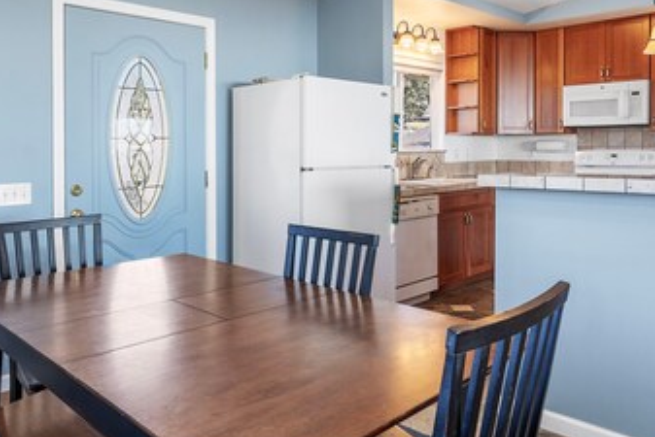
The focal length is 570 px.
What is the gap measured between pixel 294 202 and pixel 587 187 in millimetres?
1626

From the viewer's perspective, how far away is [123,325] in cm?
155

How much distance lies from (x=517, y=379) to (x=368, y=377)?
0.98ft

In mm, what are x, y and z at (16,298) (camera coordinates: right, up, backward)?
(-968, -241, -1795)

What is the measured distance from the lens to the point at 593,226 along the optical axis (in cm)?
227

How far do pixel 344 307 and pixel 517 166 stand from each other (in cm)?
463

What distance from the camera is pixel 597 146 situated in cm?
520

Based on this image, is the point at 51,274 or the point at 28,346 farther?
the point at 51,274

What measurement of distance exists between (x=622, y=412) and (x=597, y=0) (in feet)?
11.8

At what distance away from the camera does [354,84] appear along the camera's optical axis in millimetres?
3474

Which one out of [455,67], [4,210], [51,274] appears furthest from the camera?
[455,67]

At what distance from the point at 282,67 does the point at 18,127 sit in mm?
1746

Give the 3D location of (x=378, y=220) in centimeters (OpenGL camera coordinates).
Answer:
(33, 0, -376)

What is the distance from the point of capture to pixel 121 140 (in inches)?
122

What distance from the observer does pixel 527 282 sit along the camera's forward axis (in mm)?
2528

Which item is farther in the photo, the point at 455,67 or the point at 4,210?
the point at 455,67

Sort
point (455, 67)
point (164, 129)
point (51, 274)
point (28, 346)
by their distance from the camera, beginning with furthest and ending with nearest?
point (455, 67), point (164, 129), point (51, 274), point (28, 346)

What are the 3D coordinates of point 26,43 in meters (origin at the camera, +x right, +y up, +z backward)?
(-1.48, 0.86, -2.69)

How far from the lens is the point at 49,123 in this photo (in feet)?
9.25

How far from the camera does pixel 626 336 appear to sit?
225 cm

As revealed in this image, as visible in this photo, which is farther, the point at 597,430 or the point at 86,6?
the point at 86,6

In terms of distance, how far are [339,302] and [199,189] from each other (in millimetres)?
1936

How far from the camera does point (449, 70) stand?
17.4 feet
